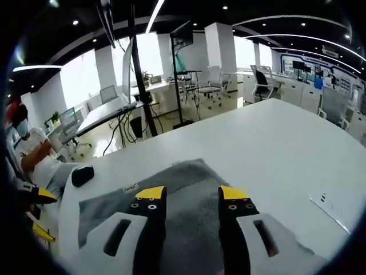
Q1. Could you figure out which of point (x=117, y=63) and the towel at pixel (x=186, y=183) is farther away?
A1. point (x=117, y=63)

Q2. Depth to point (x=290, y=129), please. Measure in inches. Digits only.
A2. 13.6

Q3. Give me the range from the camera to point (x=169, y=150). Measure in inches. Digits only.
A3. 13.4

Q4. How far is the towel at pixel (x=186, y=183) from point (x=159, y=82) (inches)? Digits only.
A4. 108.5

